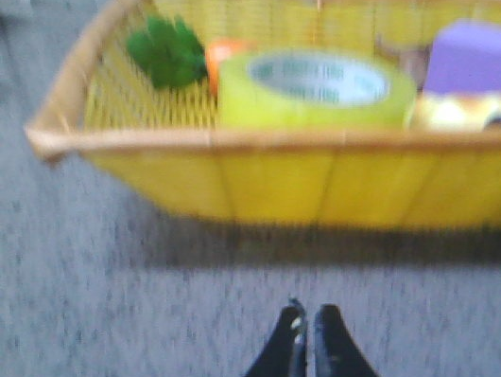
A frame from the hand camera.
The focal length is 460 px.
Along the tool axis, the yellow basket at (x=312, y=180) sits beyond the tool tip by 8.8cm.
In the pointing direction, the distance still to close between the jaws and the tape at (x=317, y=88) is 21.6cm.
